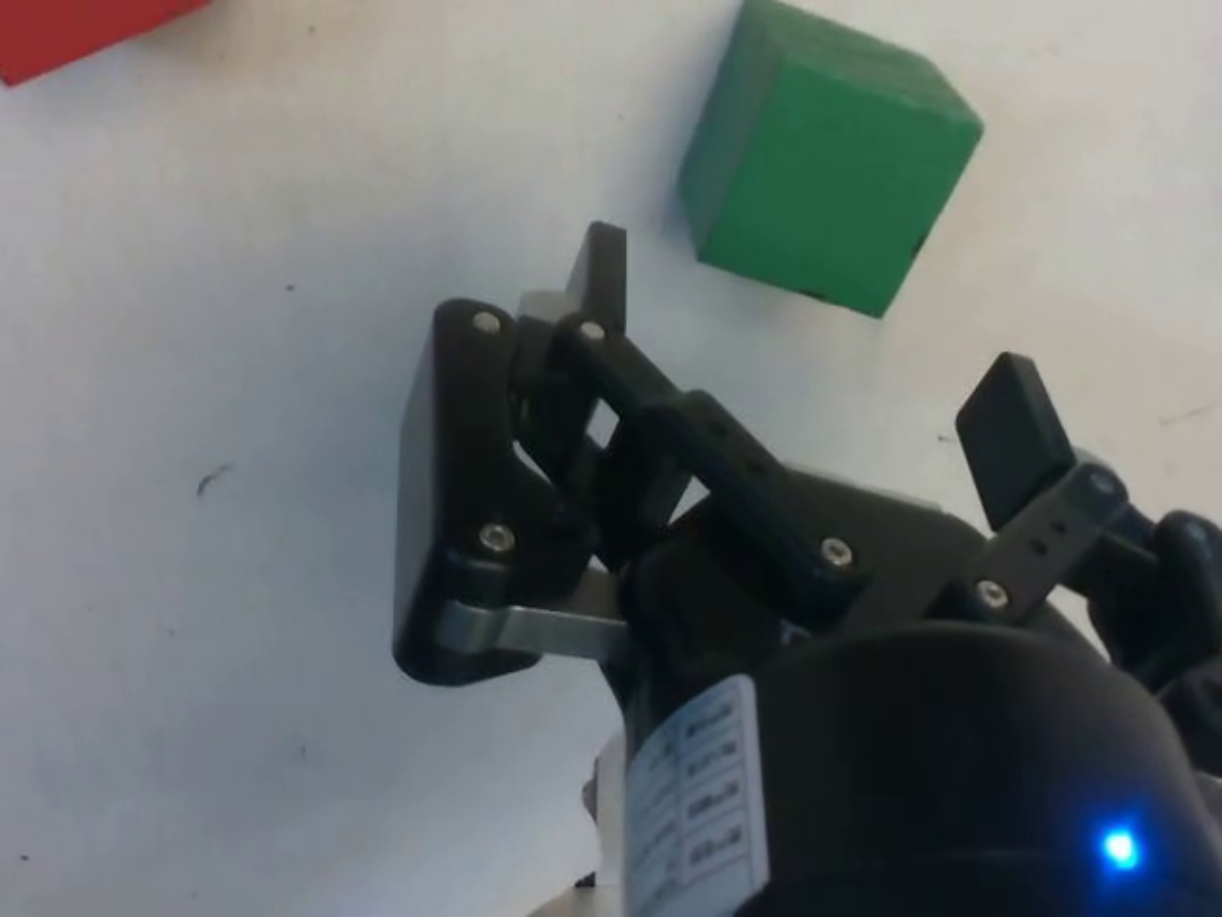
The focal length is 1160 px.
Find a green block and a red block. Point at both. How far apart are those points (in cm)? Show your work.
Green block: pixel (833, 144), depth ≈ 24.3 cm
Red block: pixel (44, 33), depth ≈ 23.0 cm
Gap across the image ≈ 15.9 cm
Depth gap = 24.3 − 23.0 = 1.3 cm
Distance = √(gap across the image² + depth gap²) = √(15.9² + 1.3²) = 16.0 cm
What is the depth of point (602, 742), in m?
0.432
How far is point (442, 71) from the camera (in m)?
0.286
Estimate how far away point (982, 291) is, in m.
0.329
